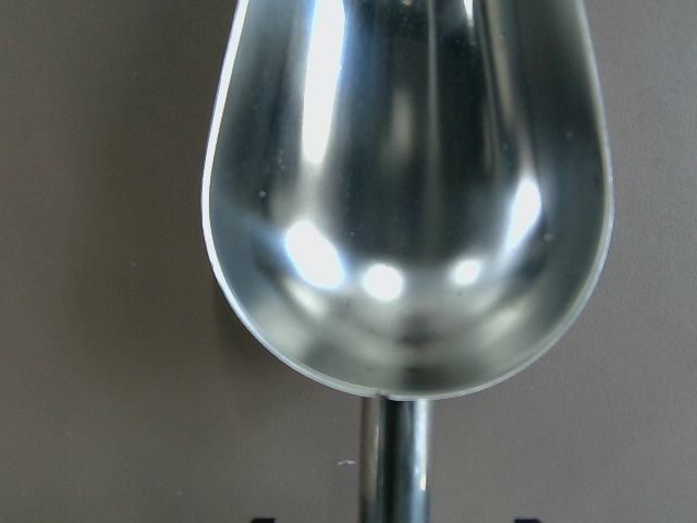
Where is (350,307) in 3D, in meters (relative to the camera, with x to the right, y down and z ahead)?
(0.000, 0.013, 0.139)

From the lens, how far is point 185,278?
165 millimetres

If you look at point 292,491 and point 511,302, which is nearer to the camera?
point 511,302

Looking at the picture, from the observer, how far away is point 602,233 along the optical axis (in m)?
0.146

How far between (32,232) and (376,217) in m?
0.113

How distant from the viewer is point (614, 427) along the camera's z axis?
170 millimetres

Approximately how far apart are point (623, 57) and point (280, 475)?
0.574 ft

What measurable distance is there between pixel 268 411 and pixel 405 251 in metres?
0.075

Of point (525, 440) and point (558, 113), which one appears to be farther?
point (525, 440)

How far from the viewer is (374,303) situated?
0.139 metres

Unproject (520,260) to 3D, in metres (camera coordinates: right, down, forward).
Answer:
(0.047, 0.000, 0.140)

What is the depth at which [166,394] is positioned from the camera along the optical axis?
0.170m

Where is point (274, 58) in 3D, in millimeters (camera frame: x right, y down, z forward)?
(-21, -56, 140)

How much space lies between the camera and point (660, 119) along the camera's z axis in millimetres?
156

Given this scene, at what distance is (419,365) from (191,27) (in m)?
0.122

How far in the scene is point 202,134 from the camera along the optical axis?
0.159m

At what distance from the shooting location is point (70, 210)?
0.532 ft

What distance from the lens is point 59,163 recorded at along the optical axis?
0.160 meters

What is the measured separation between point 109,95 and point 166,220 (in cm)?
4.2

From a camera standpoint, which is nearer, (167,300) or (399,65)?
(399,65)
